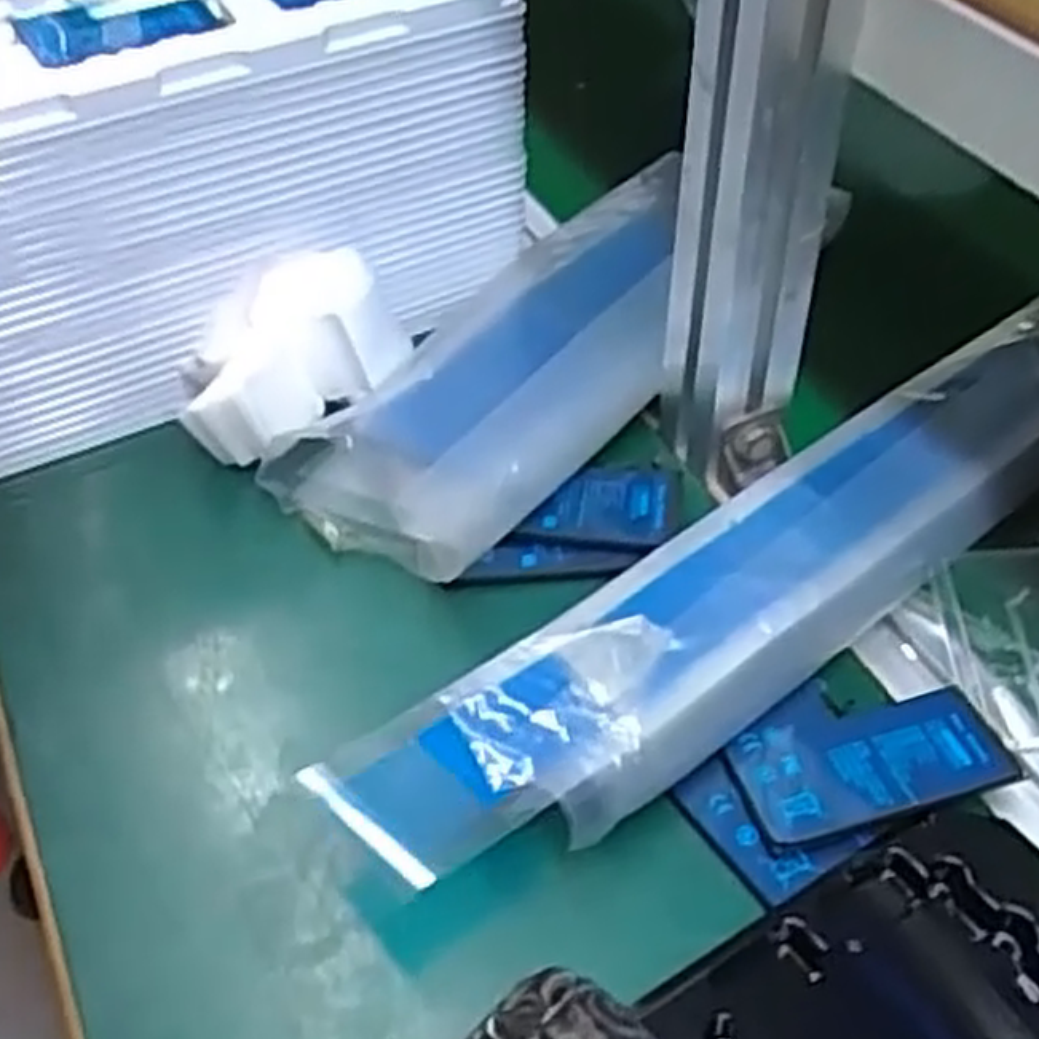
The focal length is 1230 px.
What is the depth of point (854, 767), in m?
0.41
